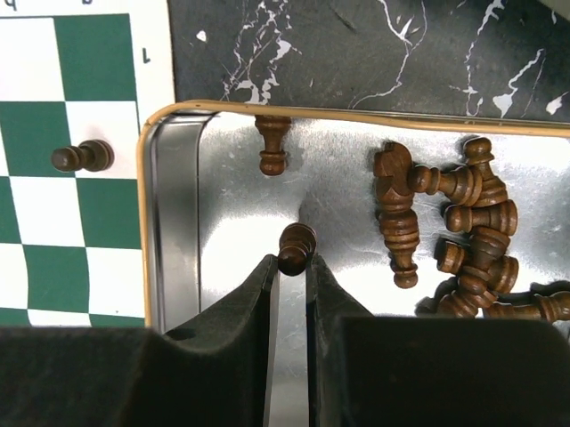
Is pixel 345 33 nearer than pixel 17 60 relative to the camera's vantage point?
Yes

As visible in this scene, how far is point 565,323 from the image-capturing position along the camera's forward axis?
0.561ft

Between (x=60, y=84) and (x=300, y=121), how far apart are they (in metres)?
0.117

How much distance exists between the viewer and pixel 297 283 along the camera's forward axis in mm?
193

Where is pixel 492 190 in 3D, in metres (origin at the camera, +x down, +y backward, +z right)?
(-0.009, -0.149, 0.084)

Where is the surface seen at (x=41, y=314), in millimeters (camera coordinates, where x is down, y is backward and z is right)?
(57, -225, -136)

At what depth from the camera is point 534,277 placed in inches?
6.67

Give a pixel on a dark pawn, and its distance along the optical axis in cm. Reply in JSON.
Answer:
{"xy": [297, 245], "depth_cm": 14.5}

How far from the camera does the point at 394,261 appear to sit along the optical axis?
0.174 meters

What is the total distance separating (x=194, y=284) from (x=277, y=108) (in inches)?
4.51

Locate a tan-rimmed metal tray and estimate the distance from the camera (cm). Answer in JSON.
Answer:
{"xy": [148, 178], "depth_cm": 13.7}

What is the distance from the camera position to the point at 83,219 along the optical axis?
0.676 feet

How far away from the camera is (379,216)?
0.167m

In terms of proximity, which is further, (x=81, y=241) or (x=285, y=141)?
(x=81, y=241)

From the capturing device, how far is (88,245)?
0.209 metres

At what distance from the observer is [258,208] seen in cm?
18.6

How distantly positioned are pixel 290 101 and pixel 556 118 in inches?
4.51

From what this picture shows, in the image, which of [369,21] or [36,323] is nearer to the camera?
[369,21]

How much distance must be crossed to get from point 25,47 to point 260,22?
0.369 ft
